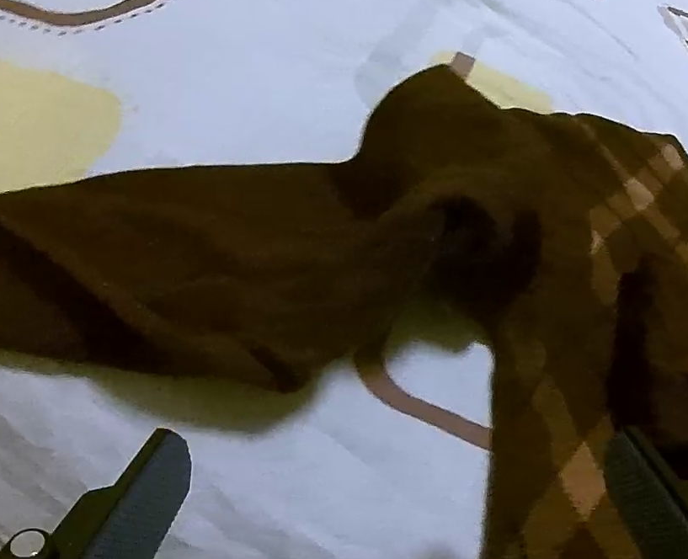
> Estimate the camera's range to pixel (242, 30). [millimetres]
Roughly 288 millimetres from the viewpoint.
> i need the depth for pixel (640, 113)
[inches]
It's roughly 12.8 inches from the lens.
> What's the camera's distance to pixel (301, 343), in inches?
Somewhere near 5.6 inches.
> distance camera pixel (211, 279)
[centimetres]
Around 17.0 centimetres.
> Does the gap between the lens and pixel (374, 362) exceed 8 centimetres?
yes
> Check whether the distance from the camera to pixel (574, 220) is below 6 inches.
no
